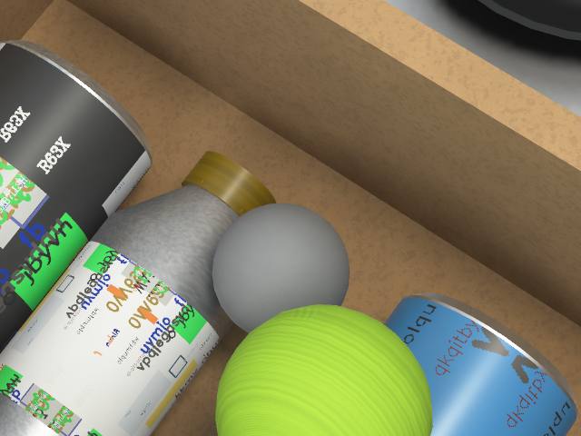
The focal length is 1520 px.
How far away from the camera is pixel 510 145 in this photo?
1.399 feet

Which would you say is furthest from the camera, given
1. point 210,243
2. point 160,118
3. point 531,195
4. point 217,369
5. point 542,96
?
point 160,118

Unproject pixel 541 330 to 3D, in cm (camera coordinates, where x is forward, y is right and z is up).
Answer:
(51.7, 8.5, -3.8)

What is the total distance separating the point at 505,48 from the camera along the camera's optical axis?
1.830ft

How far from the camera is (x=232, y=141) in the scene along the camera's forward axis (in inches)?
21.57

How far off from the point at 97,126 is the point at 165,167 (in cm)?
6.0

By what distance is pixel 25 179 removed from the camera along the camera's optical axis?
480 millimetres

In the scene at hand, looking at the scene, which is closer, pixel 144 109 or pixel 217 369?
pixel 217 369

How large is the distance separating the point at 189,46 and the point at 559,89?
0.444 feet

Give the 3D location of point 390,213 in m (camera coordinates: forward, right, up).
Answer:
(0.535, 0.035, 0.002)

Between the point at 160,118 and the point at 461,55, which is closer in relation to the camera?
the point at 461,55

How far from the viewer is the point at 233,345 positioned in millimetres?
521

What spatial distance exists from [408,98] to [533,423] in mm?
103

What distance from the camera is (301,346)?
1.302 feet

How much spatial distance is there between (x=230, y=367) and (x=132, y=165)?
0.12m

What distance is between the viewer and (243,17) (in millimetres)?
473

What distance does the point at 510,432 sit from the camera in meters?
0.45
